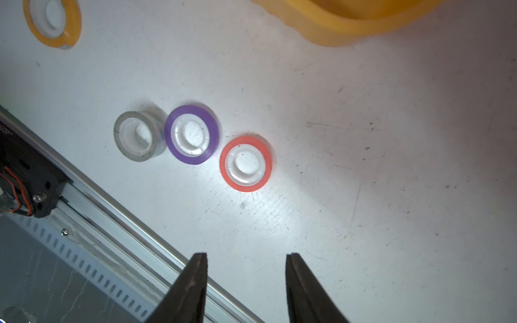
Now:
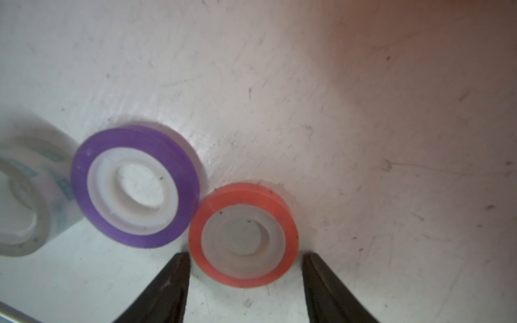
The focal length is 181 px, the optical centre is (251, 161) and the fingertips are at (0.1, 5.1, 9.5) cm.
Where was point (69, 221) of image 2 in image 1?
[160, 151]
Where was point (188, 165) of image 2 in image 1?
[215, 124]
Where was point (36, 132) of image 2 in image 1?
[150, 108]
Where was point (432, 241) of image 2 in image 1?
[340, 168]
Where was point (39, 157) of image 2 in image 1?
[153, 118]
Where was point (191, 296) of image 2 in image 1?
[212, 200]
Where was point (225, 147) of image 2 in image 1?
[231, 116]
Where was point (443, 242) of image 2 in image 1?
[346, 169]
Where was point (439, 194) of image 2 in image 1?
[338, 140]
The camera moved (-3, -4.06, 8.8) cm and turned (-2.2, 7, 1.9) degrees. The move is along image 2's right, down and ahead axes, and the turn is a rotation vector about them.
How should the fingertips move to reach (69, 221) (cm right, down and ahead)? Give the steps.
In image 1: (160, 151)
Lens distortion: small, but non-square pixels can throw off triangulation
Depth by eye ≈ 8.4 cm
Right of the camera ≈ -8.4 cm
Down from the camera ≈ 2.6 cm
Offset = (right, down, depth) − fingertips = (-8.4, 2.6, 8.4) − (0.1, 5.1, 9.5) = (-8.5, -2.5, -1.1) cm
Between the fingers? no
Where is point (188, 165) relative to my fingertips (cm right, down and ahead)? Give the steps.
In image 1: (215, 124)
Lens distortion: small, but non-square pixels can throw off triangulation
Depth by eye ≈ 8.0 cm
Right of the camera = (x − centre x) × depth / focal length = (188 − 251) × 8.0 / 181 = -2.8 cm
Down from the camera = (y − centre y) × depth / focal length = (165 − 161) × 8.0 / 181 = 0.2 cm
Offset = (right, down, depth) − fingertips = (-2.8, 0.2, 8.0) − (0.1, 5.1, 9.5) = (-2.9, -4.9, -1.5) cm
Between the fingers? no
